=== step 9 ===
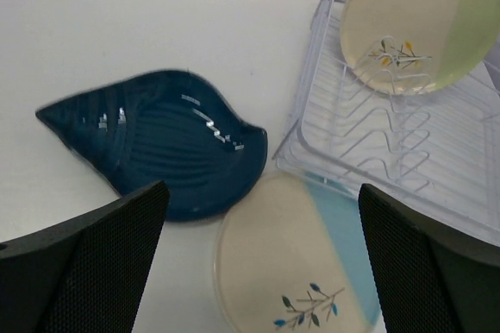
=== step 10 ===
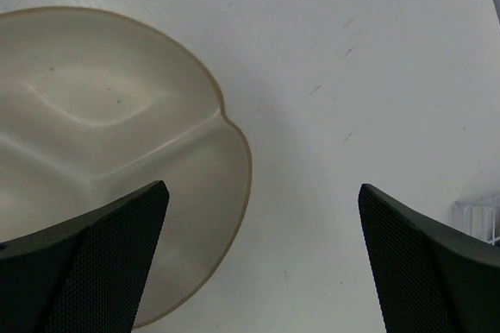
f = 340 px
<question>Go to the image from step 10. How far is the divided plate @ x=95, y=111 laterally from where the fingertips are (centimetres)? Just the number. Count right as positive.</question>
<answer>-12.0</answer>
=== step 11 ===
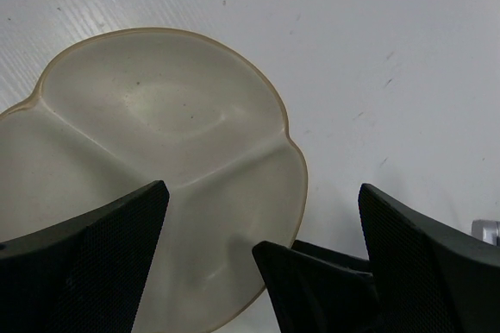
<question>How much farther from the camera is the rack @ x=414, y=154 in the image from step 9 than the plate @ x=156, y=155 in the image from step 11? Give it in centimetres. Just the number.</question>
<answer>25.9</answer>
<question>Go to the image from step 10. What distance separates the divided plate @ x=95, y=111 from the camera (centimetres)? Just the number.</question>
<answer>23.4</answer>
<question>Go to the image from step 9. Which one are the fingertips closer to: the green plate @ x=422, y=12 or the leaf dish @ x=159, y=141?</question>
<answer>leaf dish</answer>
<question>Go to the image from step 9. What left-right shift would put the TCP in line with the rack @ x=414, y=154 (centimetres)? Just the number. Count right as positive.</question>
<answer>21.0</answer>
